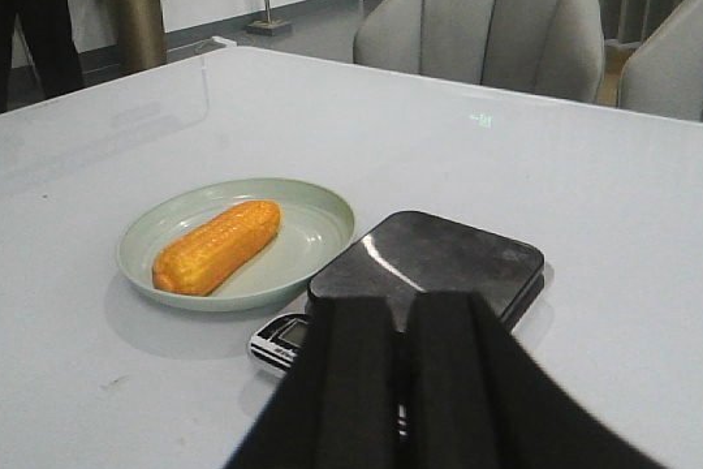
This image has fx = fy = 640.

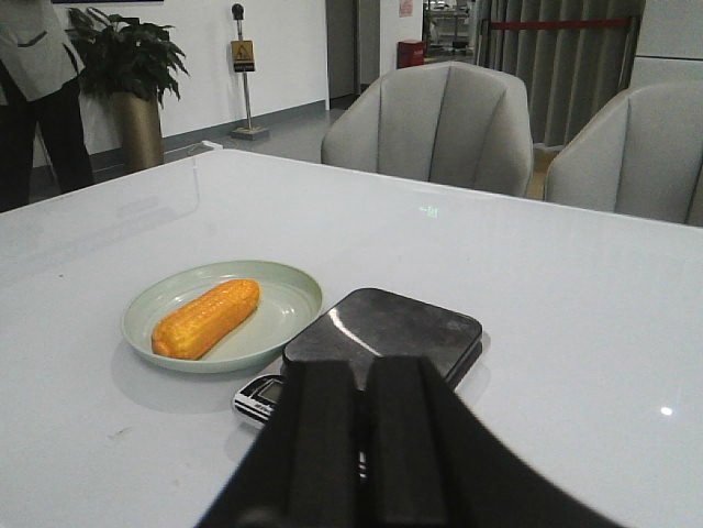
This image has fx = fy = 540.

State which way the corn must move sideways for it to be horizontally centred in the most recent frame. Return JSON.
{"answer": "right"}

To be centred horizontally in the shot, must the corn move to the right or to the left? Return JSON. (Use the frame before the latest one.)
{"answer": "right"}

